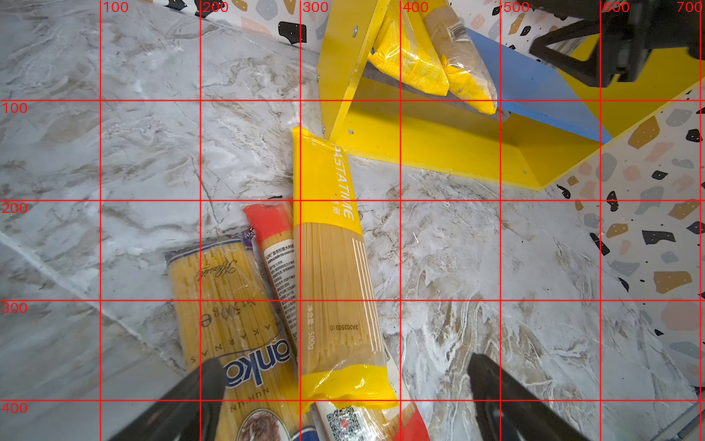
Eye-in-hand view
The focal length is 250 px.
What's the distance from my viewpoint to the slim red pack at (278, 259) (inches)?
9.9 inches
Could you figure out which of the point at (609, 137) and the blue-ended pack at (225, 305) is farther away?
the point at (609, 137)
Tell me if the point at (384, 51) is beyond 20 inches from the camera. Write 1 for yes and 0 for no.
0
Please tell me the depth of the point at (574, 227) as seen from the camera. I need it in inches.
21.6 inches
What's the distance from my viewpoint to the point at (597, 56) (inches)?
9.4 inches
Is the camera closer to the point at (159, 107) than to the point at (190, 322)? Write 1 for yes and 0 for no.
0
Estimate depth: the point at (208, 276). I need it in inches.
8.4 inches
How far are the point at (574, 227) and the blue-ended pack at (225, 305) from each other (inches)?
27.4 inches
